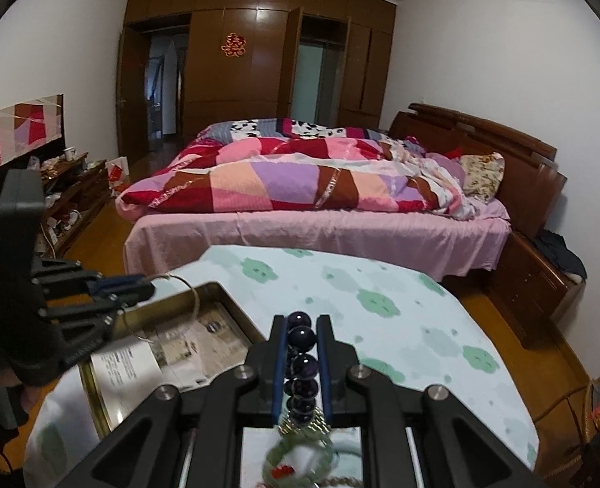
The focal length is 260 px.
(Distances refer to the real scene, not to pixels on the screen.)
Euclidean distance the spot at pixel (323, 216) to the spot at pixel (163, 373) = 31.3 in
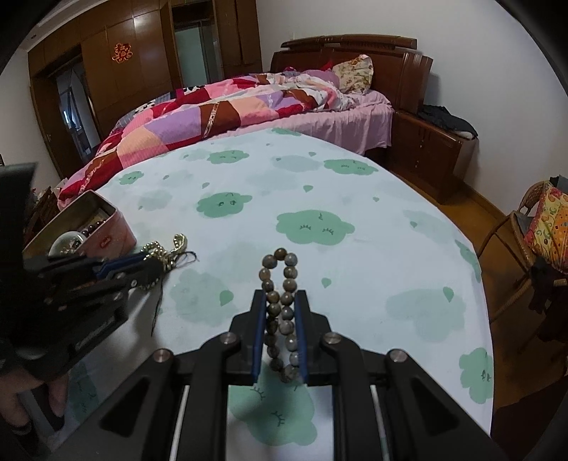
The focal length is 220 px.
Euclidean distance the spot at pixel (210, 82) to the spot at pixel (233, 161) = 149.7 in
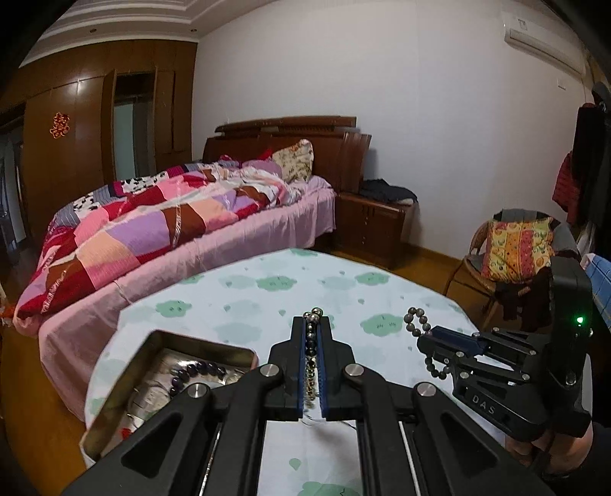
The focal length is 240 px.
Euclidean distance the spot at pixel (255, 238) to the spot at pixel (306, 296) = 30.8 in
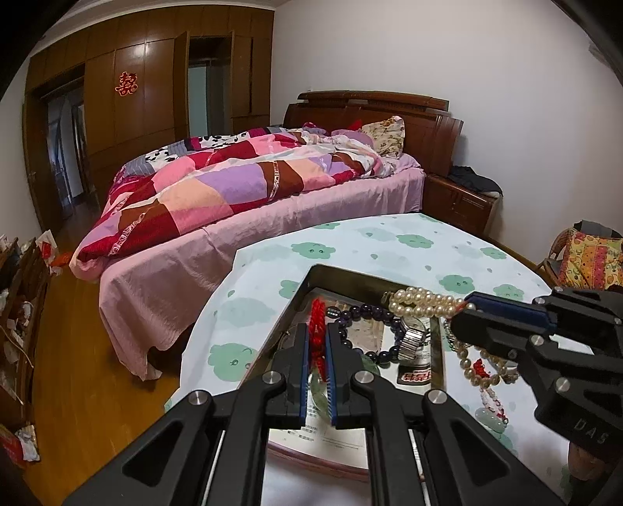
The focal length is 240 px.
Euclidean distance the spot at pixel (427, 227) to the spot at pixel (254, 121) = 133.5 in
